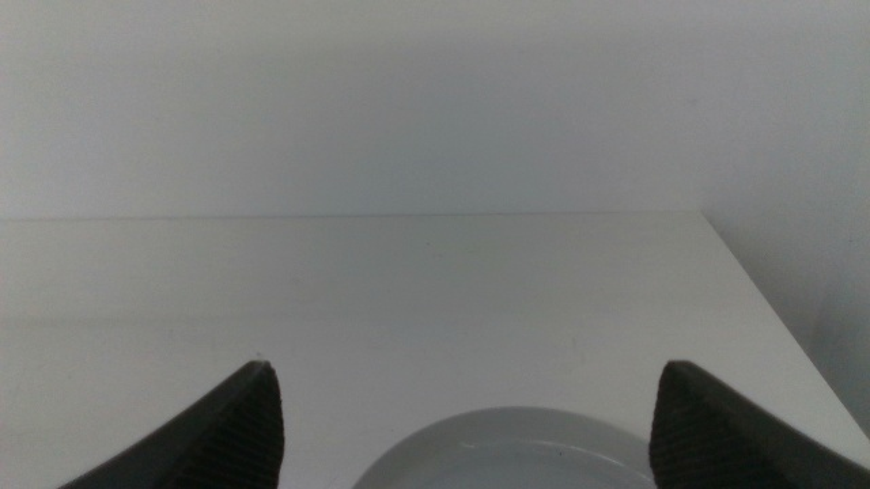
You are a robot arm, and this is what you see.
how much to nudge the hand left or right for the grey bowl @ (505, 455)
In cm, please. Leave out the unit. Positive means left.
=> -3.4
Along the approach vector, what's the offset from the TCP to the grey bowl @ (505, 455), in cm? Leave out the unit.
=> 18.2
